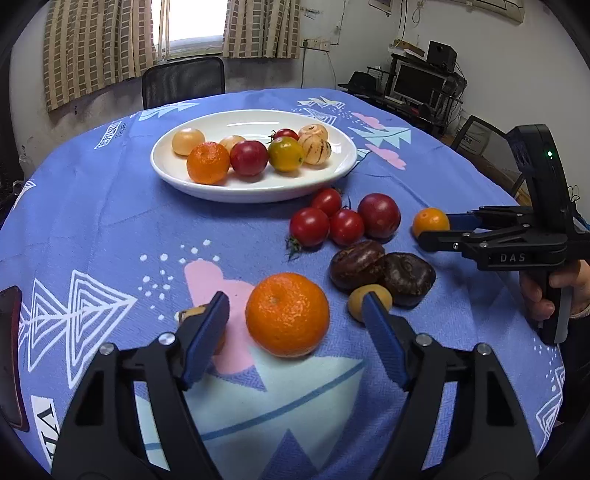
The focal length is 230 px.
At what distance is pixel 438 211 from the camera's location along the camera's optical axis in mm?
182

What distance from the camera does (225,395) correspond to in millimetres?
96

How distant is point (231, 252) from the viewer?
168 mm

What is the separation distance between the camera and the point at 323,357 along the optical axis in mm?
118

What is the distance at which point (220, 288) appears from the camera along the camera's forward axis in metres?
0.15

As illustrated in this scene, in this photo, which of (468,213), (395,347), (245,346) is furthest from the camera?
(468,213)

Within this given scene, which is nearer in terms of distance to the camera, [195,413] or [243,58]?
[195,413]

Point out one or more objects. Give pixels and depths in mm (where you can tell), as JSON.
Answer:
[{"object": "white oval plate", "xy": [254, 192], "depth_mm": 169}, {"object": "small tan fruit", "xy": [192, 312]}, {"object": "dark phone", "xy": [9, 355]}, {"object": "orange-yellow fruit", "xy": [430, 222], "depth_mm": 178}, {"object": "small yellow fruit", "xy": [360, 301]}, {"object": "mandarin", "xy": [288, 314], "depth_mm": 102}]

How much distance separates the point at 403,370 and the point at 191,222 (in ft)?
0.61

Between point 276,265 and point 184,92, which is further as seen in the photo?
point 184,92

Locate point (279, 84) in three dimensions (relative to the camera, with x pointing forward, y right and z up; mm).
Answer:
(1244, -100, 972)

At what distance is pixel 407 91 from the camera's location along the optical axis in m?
1.32

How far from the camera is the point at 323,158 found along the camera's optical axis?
9.56 inches

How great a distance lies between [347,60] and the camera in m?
1.28

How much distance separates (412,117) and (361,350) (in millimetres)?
1359

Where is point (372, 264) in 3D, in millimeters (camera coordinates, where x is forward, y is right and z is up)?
(136, 49, -19)

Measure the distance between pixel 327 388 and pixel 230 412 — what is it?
0.06m

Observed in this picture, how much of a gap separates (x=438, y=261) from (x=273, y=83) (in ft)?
4.81
